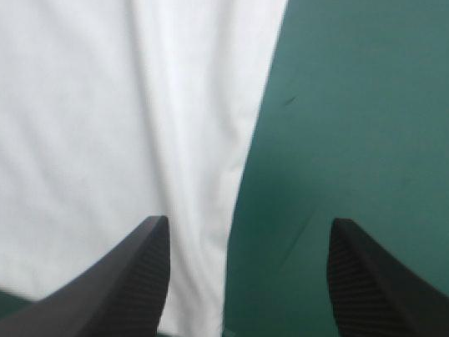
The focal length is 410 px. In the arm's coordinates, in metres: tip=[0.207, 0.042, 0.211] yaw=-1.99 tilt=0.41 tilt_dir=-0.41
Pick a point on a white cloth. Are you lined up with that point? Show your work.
White cloth: at (123, 67)
Spot straight below the gripper: (245, 201)
Error right in the image ~ -0.074 m
Error up in the image ~ 0.079 m
Image right, in the arm's axes = (cos(yaw), sin(yaw)) = (cos(-1.99), sin(-1.99)) = (-0.407, -0.913)
Image up, in the arm's axes = (-sin(yaw), cos(yaw)) = (0.913, -0.407)
Move = error right * image right + error up * image up = -0.074 * (-0.407, -0.913) + 0.079 * (0.913, -0.407) = (0.102, 0.035) m
Goal = tip + move = (0.207, 0.042) + (0.102, 0.035) = (0.309, 0.077) m
Length of the move = sqrt(0.102**2 + 0.035**2) = 0.108 m
Lined up (within 0.02 m)? 0.108 >= 0.02, so no
